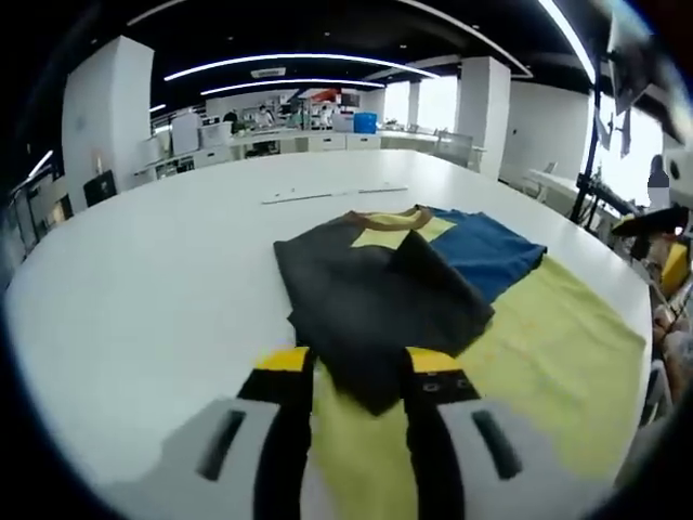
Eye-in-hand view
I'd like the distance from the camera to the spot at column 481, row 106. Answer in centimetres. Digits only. 298.4
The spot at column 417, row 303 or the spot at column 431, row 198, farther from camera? spot at column 431, row 198
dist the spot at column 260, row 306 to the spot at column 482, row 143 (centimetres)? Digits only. 439.1
